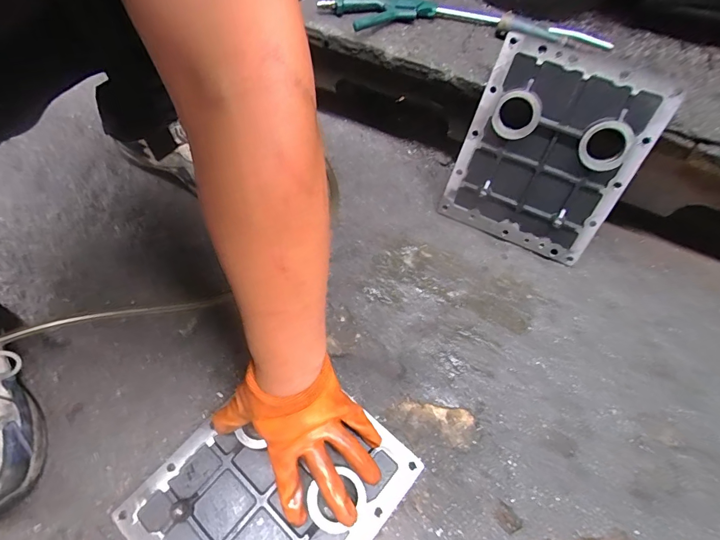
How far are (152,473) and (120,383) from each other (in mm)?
117

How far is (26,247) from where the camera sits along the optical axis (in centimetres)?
58.6

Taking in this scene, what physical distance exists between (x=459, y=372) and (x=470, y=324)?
0.232ft

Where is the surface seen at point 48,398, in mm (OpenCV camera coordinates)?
(-373, 154, 488)

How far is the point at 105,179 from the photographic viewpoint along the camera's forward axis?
0.665 metres

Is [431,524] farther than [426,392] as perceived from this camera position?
No

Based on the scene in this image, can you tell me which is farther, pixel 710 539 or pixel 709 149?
pixel 709 149

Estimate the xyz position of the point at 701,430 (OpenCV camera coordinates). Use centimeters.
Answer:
(43.6, 20.5, 51.9)

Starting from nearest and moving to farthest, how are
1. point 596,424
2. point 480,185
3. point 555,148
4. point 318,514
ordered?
point 318,514
point 596,424
point 555,148
point 480,185

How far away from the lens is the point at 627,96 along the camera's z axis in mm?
511

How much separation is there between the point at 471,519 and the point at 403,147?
0.538 meters

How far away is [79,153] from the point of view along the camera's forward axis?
2.262 ft

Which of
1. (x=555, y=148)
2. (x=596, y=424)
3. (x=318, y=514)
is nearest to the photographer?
(x=318, y=514)

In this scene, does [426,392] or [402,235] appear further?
[402,235]

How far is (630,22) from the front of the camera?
61.8 cm

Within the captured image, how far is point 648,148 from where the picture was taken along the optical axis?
542 mm

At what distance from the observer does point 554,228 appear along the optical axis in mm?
593

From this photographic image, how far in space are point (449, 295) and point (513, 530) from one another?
28.6 centimetres

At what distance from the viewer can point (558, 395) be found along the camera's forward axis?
1.642 feet

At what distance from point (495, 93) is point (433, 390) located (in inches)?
15.90

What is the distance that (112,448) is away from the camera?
0.460 meters

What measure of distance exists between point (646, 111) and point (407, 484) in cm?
54.4

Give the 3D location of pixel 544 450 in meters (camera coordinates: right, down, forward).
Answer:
(0.216, 0.211, 0.476)
